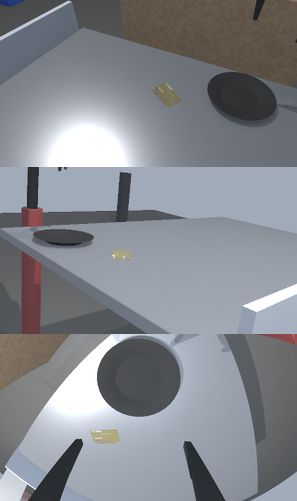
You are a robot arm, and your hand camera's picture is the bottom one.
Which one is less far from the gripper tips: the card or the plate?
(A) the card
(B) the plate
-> (B)
